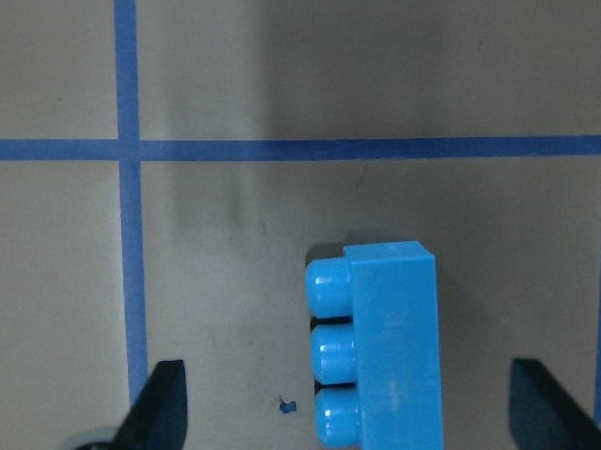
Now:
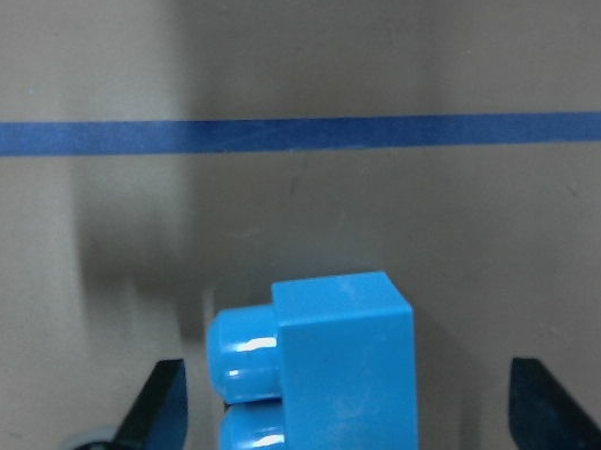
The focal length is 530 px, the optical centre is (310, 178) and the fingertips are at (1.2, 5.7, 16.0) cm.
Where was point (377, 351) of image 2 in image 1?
[412, 283]
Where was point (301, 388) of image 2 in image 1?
[364, 306]
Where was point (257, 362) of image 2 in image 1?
[336, 290]
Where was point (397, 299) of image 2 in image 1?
[425, 252]
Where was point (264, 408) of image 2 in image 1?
[341, 326]
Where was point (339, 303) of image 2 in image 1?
[388, 254]
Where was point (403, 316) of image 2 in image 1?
[429, 261]
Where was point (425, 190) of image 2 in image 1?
[445, 187]
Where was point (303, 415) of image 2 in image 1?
[365, 324]
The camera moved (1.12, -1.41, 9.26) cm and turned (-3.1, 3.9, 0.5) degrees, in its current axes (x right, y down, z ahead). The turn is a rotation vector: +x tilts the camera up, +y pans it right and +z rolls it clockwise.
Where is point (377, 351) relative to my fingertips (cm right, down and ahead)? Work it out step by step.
Match in image 1: (412, 283)
Lens distortion: small
Corrected for the turn = (412, 283) rotated by (3.1, -3.9, -0.5) degrees = (375, 252)
Disparity in y = 252 − 351 = -99 px
Pixels from centre = 252 − 178 = 74 px
Depth = (focal length × move down − pixels from centre × move ahead) / disparity = (530 × (-1.41) − 74 × 9.26) / (-99) = (-747.3 − 685.24) / (-99) = -1432.54 / (-99) = 14.5 cm
Right of the camera = (x − centre x) × depth / focal length = (377 − 310) × 14.5 / 530 = 1.8 cm
Down from the camera = (y − centre y) × depth / focal length = (351 − 178) × 14.5 / 530 = 4.7 cm
Offset = (right, down, depth) − fingertips = (1.8, 4.7, 14.5) − (1.2, 5.7, 16.0) = (0.6, -1.0, -1.5) cm
Between the fingers? maybe
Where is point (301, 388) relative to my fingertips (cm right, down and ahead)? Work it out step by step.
Match in image 1: (364, 306)
Lens distortion: small
Corrected for the turn = (364, 306) rotated by (3.1, -3.9, -0.5) degrees = (328, 275)
Disparity in y = 275 − 388 = -113 px
Pixels from centre = 275 − 178 = 97 px
Depth = (focal length × move down − pixels from centre × move ahead) / disparity = (530 × (-1.41) − 97 × 9.26) / (-113) = (-747.3 − 898.22) / (-113) = -1645.52 / (-113) = 14.6 cm
Right of the camera = (x − centre x) × depth / focal length = (301 − 310) × 14.6 / 530 = -0.2 cm
Down from the camera = (y − centre y) × depth / focal length = (388 − 178) × 14.6 / 530 = 5.8 cm
Offset = (right, down, depth) − fingertips = (-0.2, 5.8, 14.6) − (1.2, 5.7, 16.0) = (-1.4, 0.1, -1.4) cm
Between the fingers? yes
